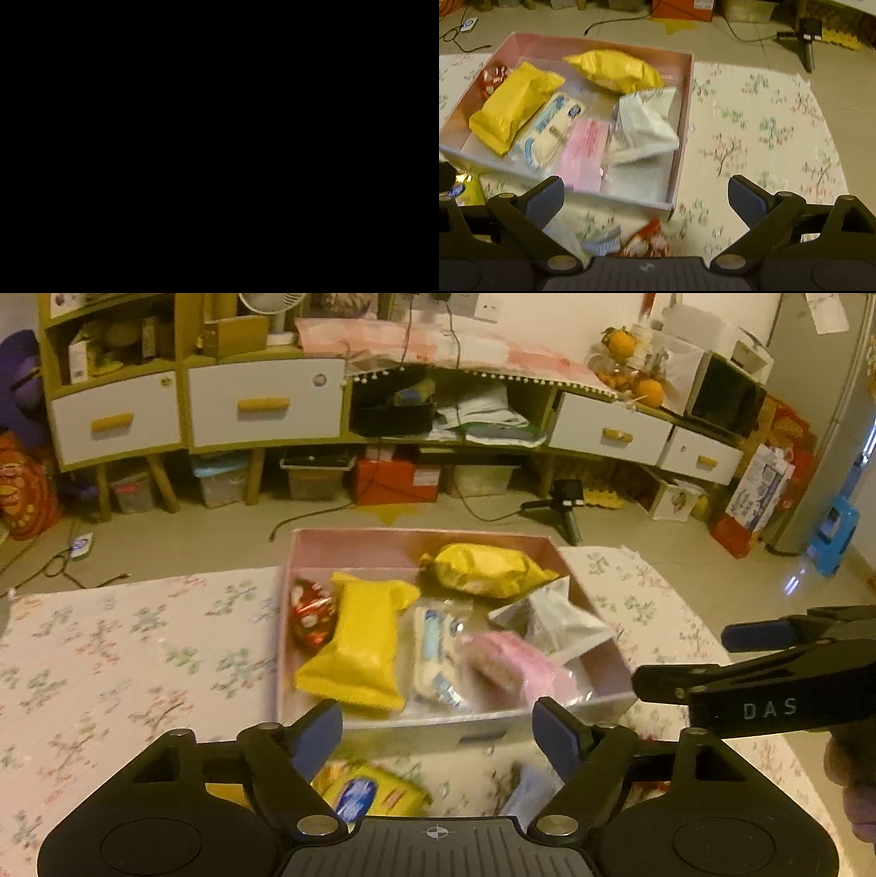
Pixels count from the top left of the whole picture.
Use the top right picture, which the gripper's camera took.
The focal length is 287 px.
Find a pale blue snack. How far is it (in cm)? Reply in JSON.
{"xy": [602, 243], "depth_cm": 22.5}
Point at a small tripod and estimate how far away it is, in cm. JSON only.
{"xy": [807, 34], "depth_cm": 83.9}
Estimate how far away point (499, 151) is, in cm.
26.8
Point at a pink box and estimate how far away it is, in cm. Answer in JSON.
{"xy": [683, 128], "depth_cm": 27.3}
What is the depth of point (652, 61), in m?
0.358
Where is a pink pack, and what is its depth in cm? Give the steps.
Position in the image: (585, 155)
Edges: (561, 152), (602, 158)
Apparent size = sqrt((602 - 561)**2 + (158 - 152)**2) = 41 px
Actual size ~ 3.5 cm
Depth = focal length * actual size / apparent size = 287 * 3.5 / 41 = 24.5 cm
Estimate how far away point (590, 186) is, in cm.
22.1
